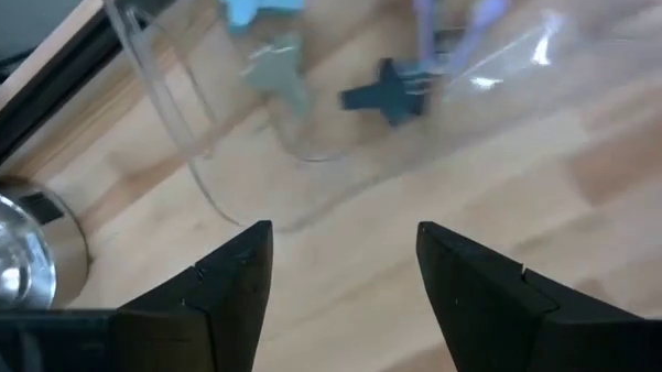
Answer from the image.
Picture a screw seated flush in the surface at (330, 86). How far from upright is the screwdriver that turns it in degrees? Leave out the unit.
0
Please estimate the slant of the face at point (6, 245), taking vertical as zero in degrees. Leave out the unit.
71
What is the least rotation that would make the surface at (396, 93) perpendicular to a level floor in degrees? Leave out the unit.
48
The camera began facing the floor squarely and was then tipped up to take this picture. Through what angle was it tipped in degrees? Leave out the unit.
15
